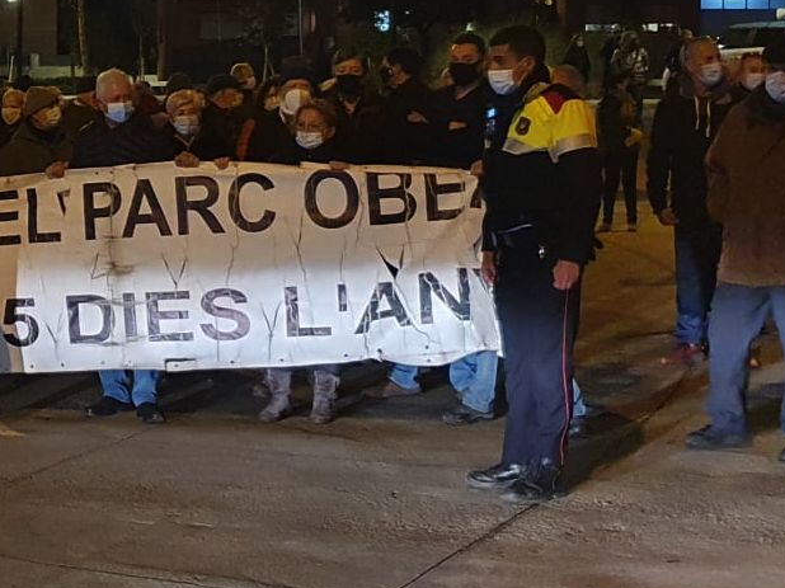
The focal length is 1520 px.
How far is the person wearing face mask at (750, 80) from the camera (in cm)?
904.7
